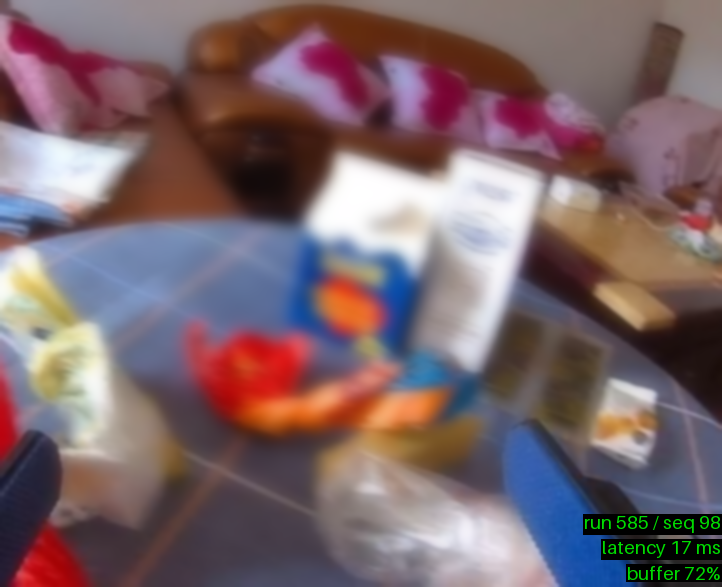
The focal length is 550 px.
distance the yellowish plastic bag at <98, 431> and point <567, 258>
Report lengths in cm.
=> 116.4
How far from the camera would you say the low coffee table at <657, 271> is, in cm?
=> 124.8
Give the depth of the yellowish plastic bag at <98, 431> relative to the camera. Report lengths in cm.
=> 16.5
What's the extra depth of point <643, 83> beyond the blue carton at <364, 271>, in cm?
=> 345.2
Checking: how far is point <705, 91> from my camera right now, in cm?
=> 339.0
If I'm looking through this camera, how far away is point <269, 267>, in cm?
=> 40.2
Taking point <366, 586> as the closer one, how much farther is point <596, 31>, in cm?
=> 318.3
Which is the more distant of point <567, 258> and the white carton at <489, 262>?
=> point <567, 258>
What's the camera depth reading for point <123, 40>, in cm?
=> 219.9
